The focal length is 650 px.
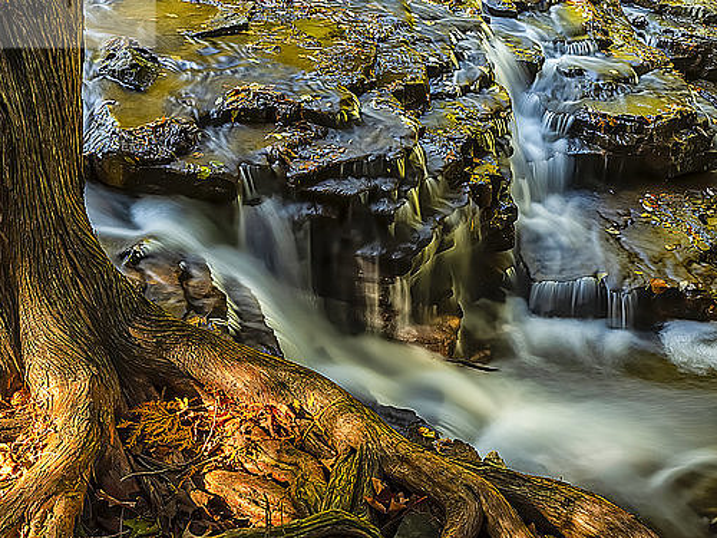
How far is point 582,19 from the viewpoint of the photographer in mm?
11236

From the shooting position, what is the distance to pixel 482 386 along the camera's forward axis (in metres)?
6.87

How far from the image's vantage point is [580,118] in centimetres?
911

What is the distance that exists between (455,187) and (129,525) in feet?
16.6

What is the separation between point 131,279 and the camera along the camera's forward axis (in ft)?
17.2

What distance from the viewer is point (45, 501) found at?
2.78 metres

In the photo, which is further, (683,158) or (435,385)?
(683,158)

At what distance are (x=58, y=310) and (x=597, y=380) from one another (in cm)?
581

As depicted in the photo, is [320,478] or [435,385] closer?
[320,478]

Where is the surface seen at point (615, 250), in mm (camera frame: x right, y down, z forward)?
(3277, -237, 8215)

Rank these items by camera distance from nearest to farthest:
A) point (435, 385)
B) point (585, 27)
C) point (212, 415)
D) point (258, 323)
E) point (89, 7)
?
point (212, 415) → point (258, 323) → point (435, 385) → point (89, 7) → point (585, 27)

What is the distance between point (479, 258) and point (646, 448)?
271cm

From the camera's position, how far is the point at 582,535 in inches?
115

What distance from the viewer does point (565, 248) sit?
27.4 feet

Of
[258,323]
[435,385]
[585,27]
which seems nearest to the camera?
[258,323]

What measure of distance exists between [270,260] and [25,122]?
138 inches

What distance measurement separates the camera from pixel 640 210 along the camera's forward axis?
8.85 m

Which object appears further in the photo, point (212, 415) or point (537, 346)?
point (537, 346)

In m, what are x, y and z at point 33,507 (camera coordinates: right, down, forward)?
(-1.36, 1.00, 2.75)

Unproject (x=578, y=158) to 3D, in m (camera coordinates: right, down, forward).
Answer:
(3.11, -1.56, 9.12)

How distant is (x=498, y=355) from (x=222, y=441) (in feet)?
15.1

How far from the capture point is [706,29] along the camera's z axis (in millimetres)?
12581

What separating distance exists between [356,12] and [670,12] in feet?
24.8
